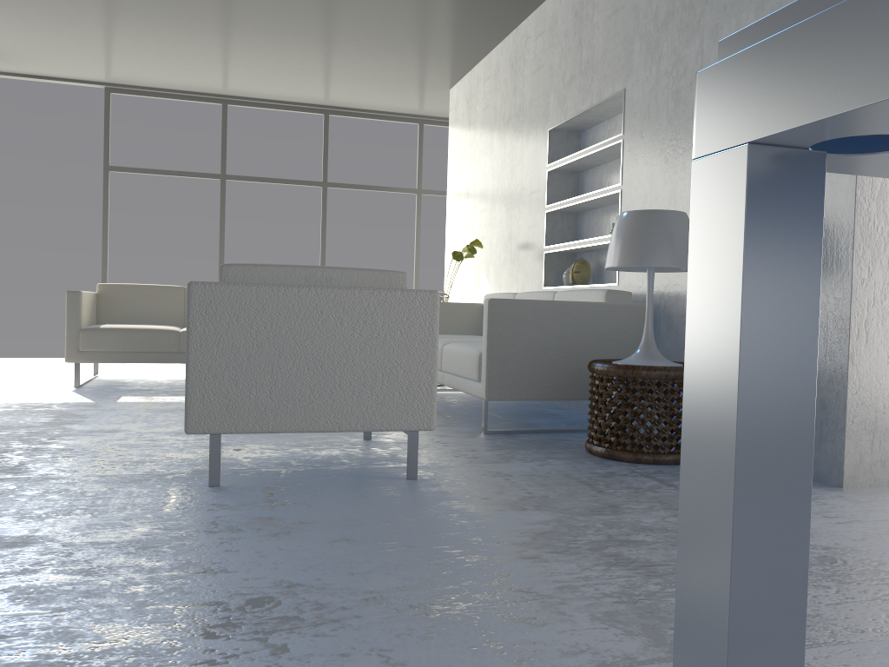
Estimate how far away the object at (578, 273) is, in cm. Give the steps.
Edges: (580, 258), (580, 285)
Real size ≈ 15.7 cm
Size in pixels = 285 - 258 = 27 px
Focal length ≈ 770 px
Distance from the camera = focal length * real size / size in pixels = 770 * 15.7 / 27 = 447.7 cm
